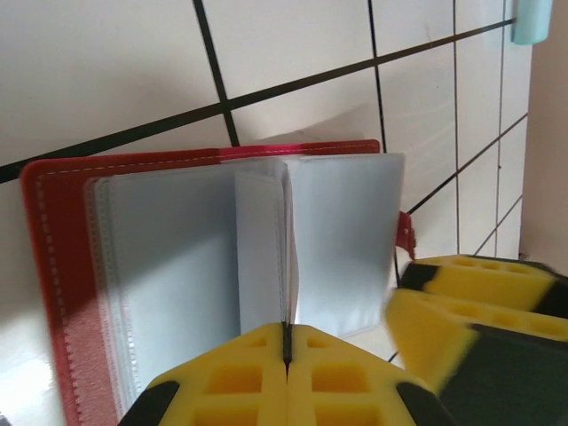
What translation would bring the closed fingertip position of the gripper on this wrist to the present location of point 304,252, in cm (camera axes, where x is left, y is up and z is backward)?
(-0.8, 1.8, -5.7)

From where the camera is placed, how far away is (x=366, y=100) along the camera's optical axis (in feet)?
0.609

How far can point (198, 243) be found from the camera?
126mm

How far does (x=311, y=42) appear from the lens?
0.153 meters

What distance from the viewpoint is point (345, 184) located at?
0.499 ft

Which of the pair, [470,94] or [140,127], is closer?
[140,127]

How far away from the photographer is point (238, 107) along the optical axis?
5.23 inches

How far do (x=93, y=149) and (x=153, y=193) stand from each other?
22 millimetres

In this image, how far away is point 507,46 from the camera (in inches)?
12.42

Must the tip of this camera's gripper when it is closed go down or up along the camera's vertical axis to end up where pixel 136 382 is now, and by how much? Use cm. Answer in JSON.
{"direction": "down", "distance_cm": 2.4}

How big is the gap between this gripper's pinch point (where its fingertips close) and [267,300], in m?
0.031

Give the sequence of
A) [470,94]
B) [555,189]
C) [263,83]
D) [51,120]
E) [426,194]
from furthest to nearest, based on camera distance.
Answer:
[555,189], [470,94], [426,194], [263,83], [51,120]

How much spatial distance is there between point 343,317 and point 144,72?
0.134 m

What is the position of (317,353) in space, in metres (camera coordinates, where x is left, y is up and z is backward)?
(-0.007, -0.029, -0.074)

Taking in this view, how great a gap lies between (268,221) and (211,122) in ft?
0.136

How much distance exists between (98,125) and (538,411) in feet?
0.519

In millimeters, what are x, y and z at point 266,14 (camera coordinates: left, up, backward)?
(6, 77, -134)

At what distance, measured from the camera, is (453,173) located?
27.8 centimetres

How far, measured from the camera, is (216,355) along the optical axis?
0.074 m

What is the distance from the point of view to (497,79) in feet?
1.027

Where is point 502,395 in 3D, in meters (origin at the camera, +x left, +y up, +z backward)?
(-0.070, -0.058, -0.111)

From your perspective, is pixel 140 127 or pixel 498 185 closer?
pixel 140 127

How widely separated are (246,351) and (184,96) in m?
0.085

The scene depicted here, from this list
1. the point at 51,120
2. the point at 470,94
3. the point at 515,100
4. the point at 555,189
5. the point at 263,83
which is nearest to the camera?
the point at 51,120

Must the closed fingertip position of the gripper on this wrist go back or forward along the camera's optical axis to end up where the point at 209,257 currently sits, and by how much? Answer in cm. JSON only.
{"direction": "forward", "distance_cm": 3.6}

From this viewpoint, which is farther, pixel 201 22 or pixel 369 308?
pixel 369 308

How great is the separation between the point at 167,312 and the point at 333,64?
5.11 inches
